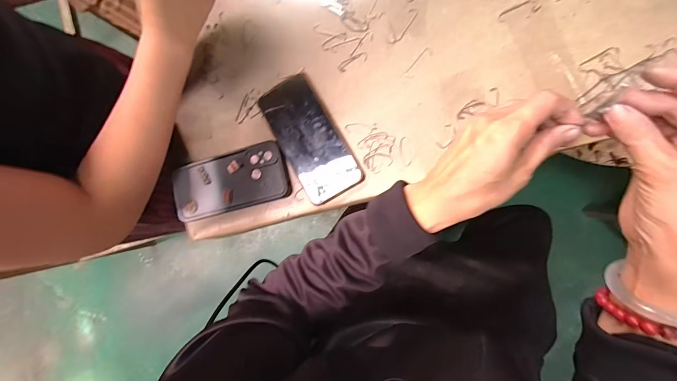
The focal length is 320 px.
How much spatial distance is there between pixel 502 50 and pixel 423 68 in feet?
0.302

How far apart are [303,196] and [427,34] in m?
0.261

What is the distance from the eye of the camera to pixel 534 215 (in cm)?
66.0

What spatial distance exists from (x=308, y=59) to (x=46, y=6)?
1735mm

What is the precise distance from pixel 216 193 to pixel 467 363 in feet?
1.189

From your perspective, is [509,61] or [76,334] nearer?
[509,61]

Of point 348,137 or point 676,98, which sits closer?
point 676,98

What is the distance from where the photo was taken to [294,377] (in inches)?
7.92

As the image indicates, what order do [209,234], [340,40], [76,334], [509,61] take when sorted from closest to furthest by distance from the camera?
[509,61] → [340,40] → [209,234] → [76,334]

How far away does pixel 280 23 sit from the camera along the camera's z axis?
44.5cm

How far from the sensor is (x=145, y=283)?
4.544 ft

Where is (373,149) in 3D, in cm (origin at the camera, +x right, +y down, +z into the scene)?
(4.6, -5.3, 41.9)

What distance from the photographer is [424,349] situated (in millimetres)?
251

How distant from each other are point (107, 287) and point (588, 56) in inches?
71.22

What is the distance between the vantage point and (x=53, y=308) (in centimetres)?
147.0

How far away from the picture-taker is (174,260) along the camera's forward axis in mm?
1353

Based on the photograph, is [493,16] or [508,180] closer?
[508,180]

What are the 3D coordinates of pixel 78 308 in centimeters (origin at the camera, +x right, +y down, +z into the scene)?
(-117.2, 53.4, 145.1)

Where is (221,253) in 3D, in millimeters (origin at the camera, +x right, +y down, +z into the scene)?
(-479, 260, 1319)

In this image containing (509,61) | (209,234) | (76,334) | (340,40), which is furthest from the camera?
(76,334)

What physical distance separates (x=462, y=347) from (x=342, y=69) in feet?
1.129

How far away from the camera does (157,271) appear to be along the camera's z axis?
4.502ft

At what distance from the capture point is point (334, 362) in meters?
0.236
